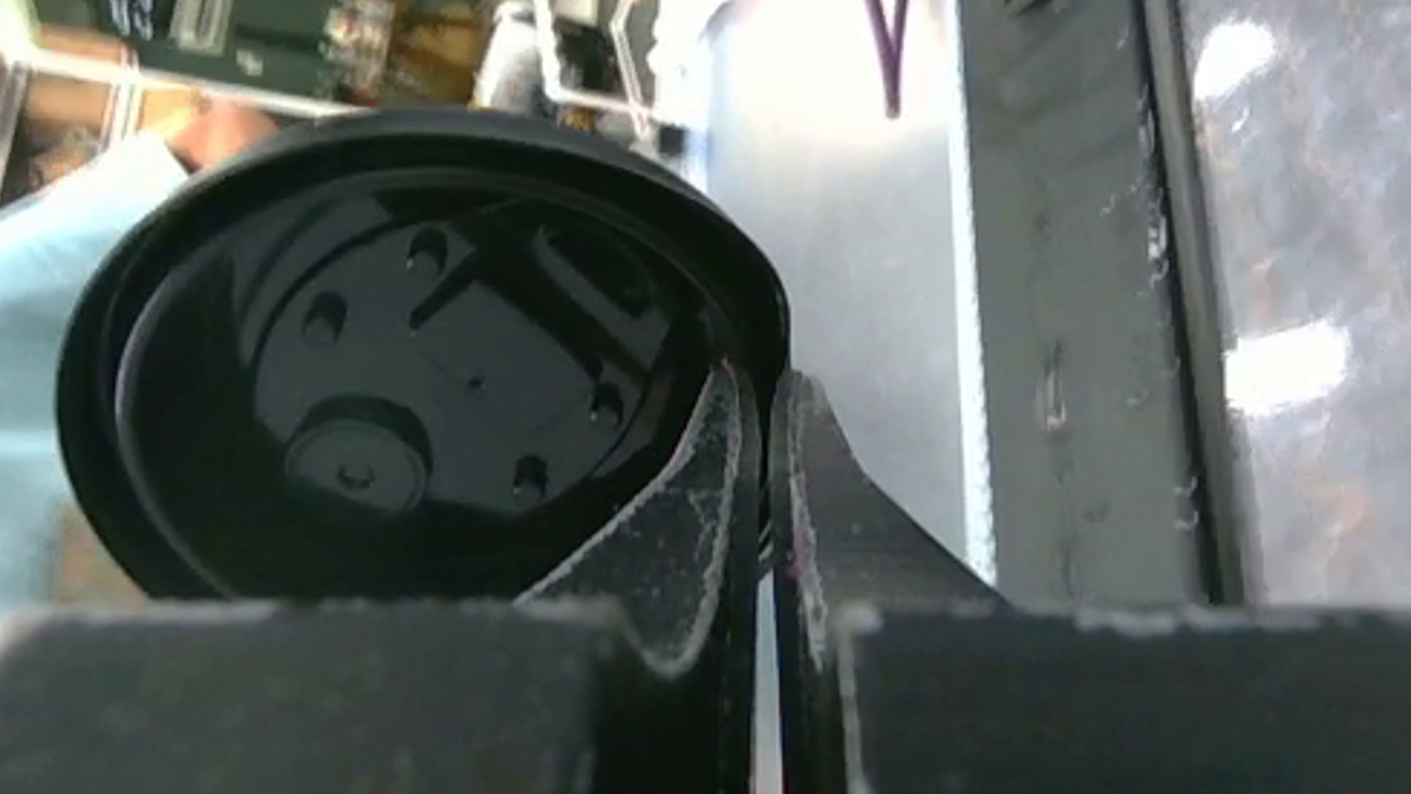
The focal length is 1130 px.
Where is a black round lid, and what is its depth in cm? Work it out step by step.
Pixel: (396, 353)
Endpoints: (64, 353), (786, 353)
Apparent size = 786 - 64 = 722 px
Real size ≈ 8.7 cm
Distance = focal length · real size / apparent size = 1130 · 8.7 / 722 = 13.6 cm
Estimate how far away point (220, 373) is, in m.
0.142
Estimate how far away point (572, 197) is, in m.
0.141
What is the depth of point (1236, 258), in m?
0.391
